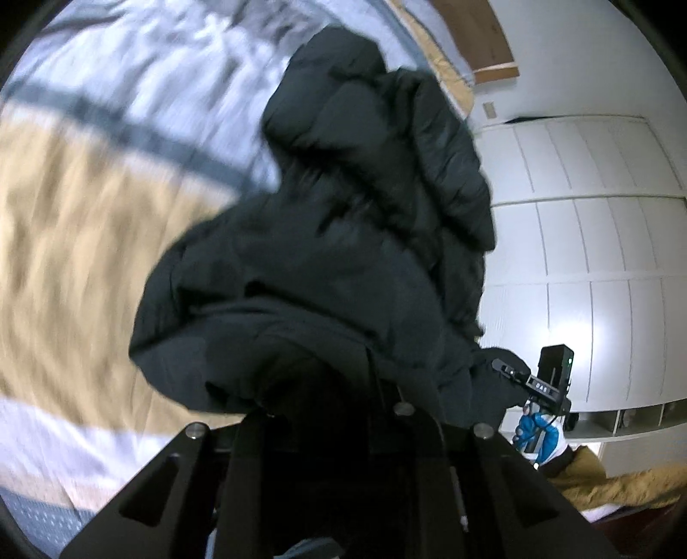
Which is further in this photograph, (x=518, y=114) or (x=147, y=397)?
(x=518, y=114)

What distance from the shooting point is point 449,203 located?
274mm

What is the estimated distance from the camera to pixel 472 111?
155.3 centimetres

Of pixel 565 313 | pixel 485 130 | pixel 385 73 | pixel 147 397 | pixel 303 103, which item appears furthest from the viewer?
pixel 485 130

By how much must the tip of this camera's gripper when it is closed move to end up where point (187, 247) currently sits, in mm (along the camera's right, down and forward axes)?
(-95, -61, 13)

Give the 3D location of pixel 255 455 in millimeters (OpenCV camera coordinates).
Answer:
(-24, 48, 62)

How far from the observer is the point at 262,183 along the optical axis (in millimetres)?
210

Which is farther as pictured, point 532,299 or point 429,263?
point 532,299

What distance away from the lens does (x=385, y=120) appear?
0.726 feet

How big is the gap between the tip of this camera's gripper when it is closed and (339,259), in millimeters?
79

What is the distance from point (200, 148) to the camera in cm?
16.2

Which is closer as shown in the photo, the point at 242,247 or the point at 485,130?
the point at 242,247

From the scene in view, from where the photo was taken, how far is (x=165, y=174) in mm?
143

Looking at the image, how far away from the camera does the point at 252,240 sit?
147 mm

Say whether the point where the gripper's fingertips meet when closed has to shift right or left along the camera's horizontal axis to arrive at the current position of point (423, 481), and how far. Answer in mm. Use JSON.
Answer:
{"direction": "right", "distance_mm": 21}

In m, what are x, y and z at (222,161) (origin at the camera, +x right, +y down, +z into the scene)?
(-0.094, -0.102, 0.178)

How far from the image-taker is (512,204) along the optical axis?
4.772 feet

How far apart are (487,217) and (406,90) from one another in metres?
0.189

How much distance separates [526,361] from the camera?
4.042 ft

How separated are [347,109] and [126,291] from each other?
0.228 m

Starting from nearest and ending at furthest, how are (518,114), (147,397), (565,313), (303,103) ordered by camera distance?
1. (147,397)
2. (303,103)
3. (565,313)
4. (518,114)

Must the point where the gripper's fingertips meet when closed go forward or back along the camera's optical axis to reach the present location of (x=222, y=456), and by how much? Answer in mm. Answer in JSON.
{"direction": "back", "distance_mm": 61}

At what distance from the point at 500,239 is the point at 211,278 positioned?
1.785 m

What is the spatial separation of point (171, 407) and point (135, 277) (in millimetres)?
92

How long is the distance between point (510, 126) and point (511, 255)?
45.74 inches

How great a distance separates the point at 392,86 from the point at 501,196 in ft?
5.657

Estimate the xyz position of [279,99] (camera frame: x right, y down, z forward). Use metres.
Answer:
(-0.053, -0.168, 0.186)
